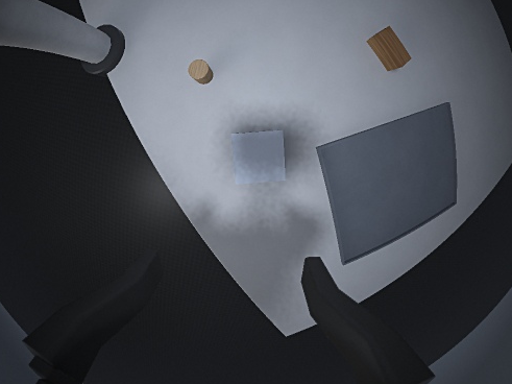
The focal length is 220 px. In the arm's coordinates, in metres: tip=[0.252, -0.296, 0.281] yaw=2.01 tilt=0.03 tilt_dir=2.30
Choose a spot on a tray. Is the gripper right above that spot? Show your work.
Tray: at (390, 180)
Going straight down, the gripper lands at: (240, 170)
Offset right in the picture: about 0.267 m
Offset up in the picture: about -0.014 m
Picture right, in the arm's axes = (cos(yaw), sin(yaw)) = (cos(2.01), sin(2.01)) = (-0.425, 0.905)
Picture up, in the arm's axes = (-sin(yaw), cos(yaw)) = (-0.905, -0.425)
Move = offset right * picture right + offset up * picture up = 0.267 * (-0.425, 0.905) + (-0.014) * (-0.905, -0.425) = (-0.101, 0.248) m
New position = tip + move = (0.252, -0.296) + (-0.101, 0.248) = (0.151, -0.048) m
Length of the move = sqrt((-0.101)^2 + 0.248^2) = 0.268 m
Lined up (within 0.02 m)? 0.268 >= 0.02, so no
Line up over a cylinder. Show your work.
Cylinder: at (200, 71)
Going straight down, the gripper lands at: (240, 170)
Offset right in the picture: about -0.055 m
Offset up in the picture: about 0.140 m
Picture right, in the arm's axes = (cos(yaw), sin(yaw)) = (cos(2.01), sin(2.01)) = (-0.425, 0.905)
Picture up, in the arm's axes = (-sin(yaw), cos(yaw)) = (-0.905, -0.425)
Move = offset right * picture right + offset up * picture up = -0.055 * (-0.425, 0.905) + 0.140 * (-0.905, -0.425) = (-0.103, -0.109) m
New position = tip + move = (0.252, -0.296) + (-0.103, -0.109) = (0.149, -0.405) m
Length of the move = sqrt((-0.103)^2 + (-0.109)^2) = 0.150 m
Lined up before moving (within 0.02 m)? 0.150 >= 0.02, so no
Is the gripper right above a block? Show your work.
Block: at (389, 49)
Going straight down, the gripper lands at: (240, 170)
Offset right in the picture: about 0.225 m
Offset up in the picture: about 0.203 m
Picture right, in the arm's axes = (cos(yaw), sin(yaw)) = (cos(2.01), sin(2.01)) = (-0.425, 0.905)
Picture up, in the arm's axes = (-sin(yaw), cos(yaw)) = (-0.905, -0.425)
Move = offset right * picture right + offset up * picture up = 0.225 * (-0.425, 0.905) + 0.203 * (-0.905, -0.425) = (-0.279, 0.117) m
New position = tip + move = (0.252, -0.296) + (-0.279, 0.117) = (-0.027, -0.179) m
Length of the move = sqrt((-0.279)^2 + 0.117^2) = 0.303 m
Lined up (within 0.02 m)? 0.303 >= 0.02, so no
